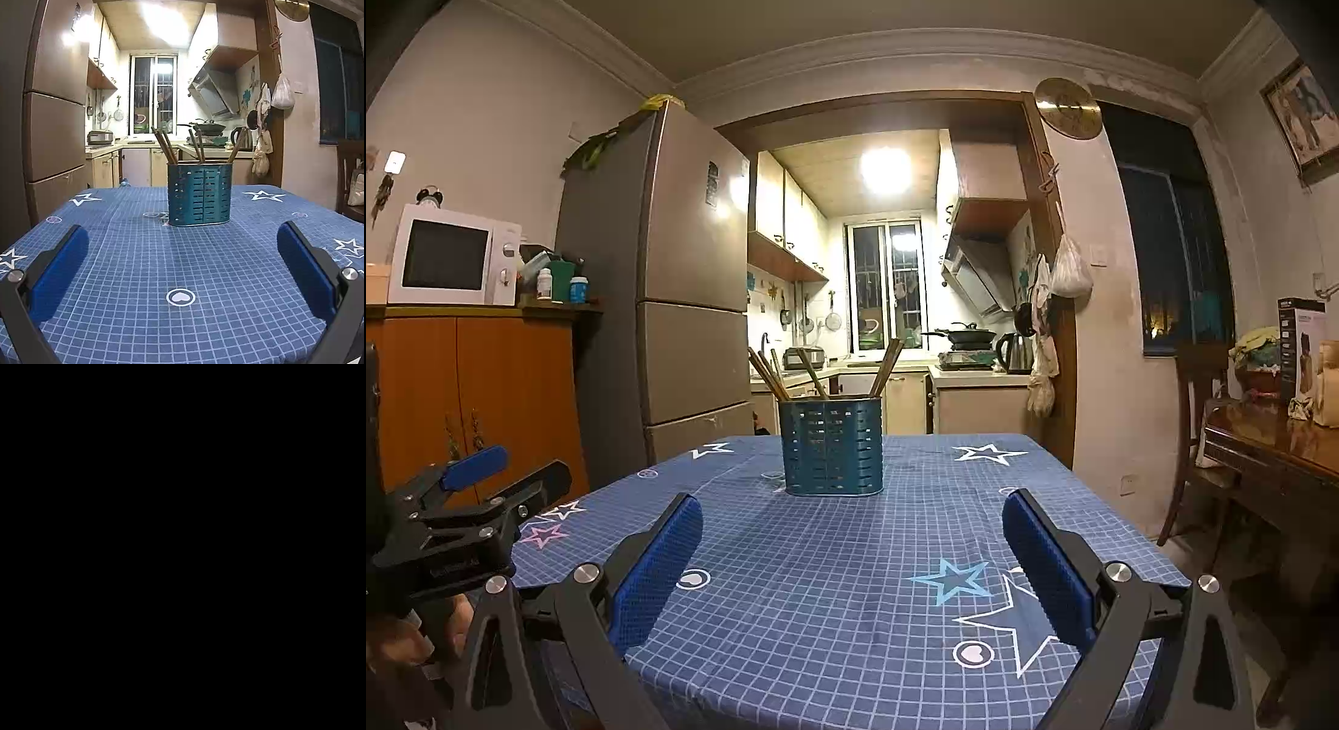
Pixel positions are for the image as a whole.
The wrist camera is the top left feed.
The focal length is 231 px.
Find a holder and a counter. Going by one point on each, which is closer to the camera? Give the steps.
Holder: at (200, 194), depth ≈ 50.1 cm
Counter: at (219, 290), depth ≈ 27.1 cm
Depths: 27.1 < 50.1
Answer: counter
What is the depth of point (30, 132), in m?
0.72
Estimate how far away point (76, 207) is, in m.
0.61
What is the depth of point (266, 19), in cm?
147.2
